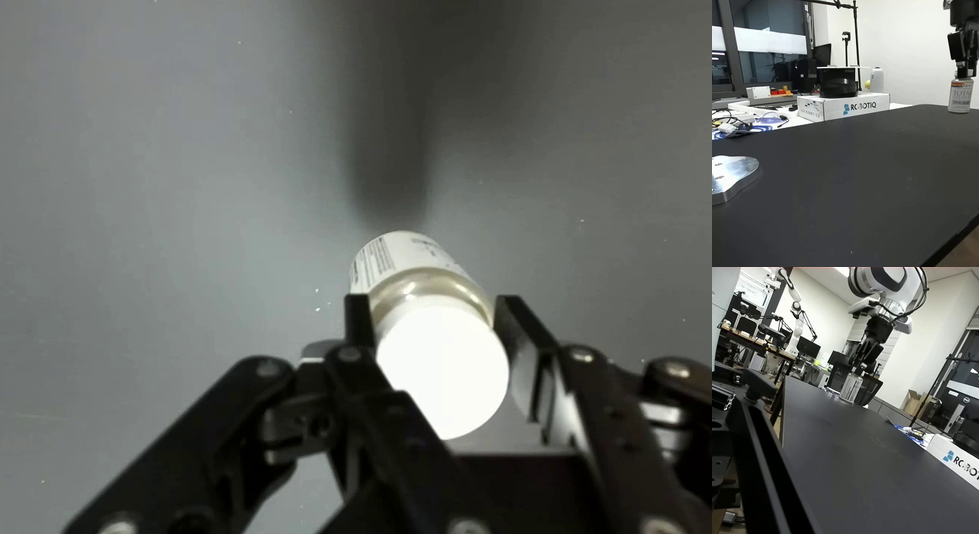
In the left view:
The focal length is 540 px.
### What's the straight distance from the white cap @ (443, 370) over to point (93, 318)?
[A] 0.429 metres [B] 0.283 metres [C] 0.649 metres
[B]

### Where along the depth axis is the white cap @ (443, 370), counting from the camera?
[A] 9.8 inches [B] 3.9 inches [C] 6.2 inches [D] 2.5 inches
[C]

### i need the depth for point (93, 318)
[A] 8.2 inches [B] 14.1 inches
[B]

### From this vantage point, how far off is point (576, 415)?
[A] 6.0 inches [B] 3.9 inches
[B]

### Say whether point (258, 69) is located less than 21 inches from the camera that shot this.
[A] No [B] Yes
[B]

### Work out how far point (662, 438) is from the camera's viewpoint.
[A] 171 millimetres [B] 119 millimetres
[B]

